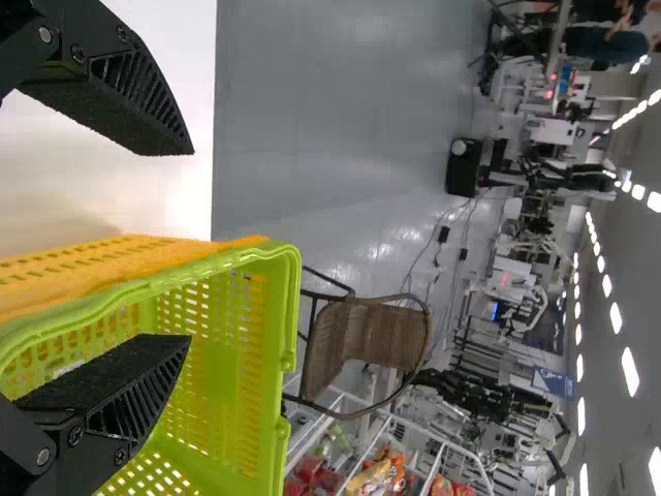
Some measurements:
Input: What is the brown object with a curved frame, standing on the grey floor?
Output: It appears to be a chair with a brown woven-looking seat or back.
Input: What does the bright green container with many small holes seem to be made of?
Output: It seems to be made of plastic.
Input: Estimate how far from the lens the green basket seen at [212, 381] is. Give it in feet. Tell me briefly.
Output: I'd estimate 1.5 feet.
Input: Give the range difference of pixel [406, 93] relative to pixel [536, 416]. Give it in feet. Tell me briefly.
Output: I'd say -4.2 feet.
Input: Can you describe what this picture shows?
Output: A sideways view past two black gripper fingers shows green and orange perforated baskets by a white surface, with a chair, a grey floor, and a large room full of equipment under rows of bright ceiling lights beyond.
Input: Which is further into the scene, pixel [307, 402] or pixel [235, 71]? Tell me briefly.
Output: Pixel [307, 402] is more distant.
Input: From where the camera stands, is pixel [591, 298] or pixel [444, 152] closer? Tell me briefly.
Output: That would be pixel [444, 152].
